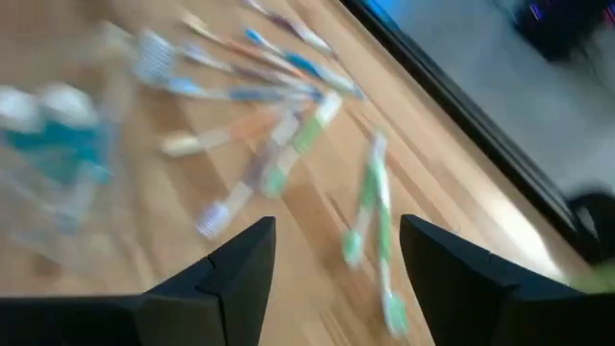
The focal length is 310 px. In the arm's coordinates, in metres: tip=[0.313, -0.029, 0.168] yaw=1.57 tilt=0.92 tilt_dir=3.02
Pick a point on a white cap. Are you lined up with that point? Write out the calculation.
White cap: pixel (20, 111)
Where the gripper would land if lowered vertically: (292, 308)
Error right in the picture ~ -0.197 m
Error up in the picture ~ 0.102 m
Picture right, in the arm's axes = (cos(yaw), sin(yaw)) = (cos(1.57), sin(1.57)) = (0.001, 1.000)
Picture up, in the arm's axes = (-sin(yaw), cos(yaw)) = (-1.000, 0.001)
Move = error right * picture right + error up * picture up = -0.197 * (0.001, 1.000) + 0.102 * (-1.000, 0.001) = (-0.102, -0.197) m
New position = tip + move = (0.313, -0.029) + (-0.102, -0.197) = (0.211, -0.226) m
Length of the move = sqrt((-0.102)**2 + (-0.197)**2) = 0.222 m
Lined up (within 0.02 m)? 0.222 >= 0.02, so no
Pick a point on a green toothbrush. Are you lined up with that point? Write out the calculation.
Green toothbrush: pixel (274, 182)
Where the gripper would land if lowered vertically: (292, 308)
Error right in the picture ~ -0.023 m
Error up in the picture ~ 0.121 m
Picture right, in the arm's axes = (cos(yaw), sin(yaw)) = (cos(1.57), sin(1.57)) = (0.001, 1.000)
Picture up, in the arm's axes = (-sin(yaw), cos(yaw)) = (-1.000, 0.001)
Move = error right * picture right + error up * picture up = -0.023 * (0.001, 1.000) + 0.121 * (-1.000, 0.001) = (-0.121, -0.023) m
New position = tip + move = (0.313, -0.029) + (-0.121, -0.023) = (0.192, -0.052) m
Length of the move = sqrt((-0.121)**2 + (-0.023)**2) = 0.123 m
Lined up (within 0.02 m)? 0.123 >= 0.02, so no
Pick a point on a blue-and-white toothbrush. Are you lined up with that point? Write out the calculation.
Blue-and-white toothbrush: pixel (340, 83)
Where the gripper would land if lowered vertically: (292, 308)
Error right in the picture ~ 0.055 m
Error up in the picture ~ 0.281 m
Picture right, in the arm's axes = (cos(yaw), sin(yaw)) = (cos(1.57), sin(1.57)) = (0.001, 1.000)
Picture up, in the arm's axes = (-sin(yaw), cos(yaw)) = (-1.000, 0.001)
Move = error right * picture right + error up * picture up = 0.055 * (0.001, 1.000) + 0.281 * (-1.000, 0.001) = (-0.281, 0.055) m
New position = tip + move = (0.313, -0.029) + (-0.281, 0.055) = (0.032, 0.026) m
Length of the move = sqrt((-0.281)**2 + 0.055**2) = 0.286 m
Lined up (within 0.02 m)? 0.286 >= 0.02, so no
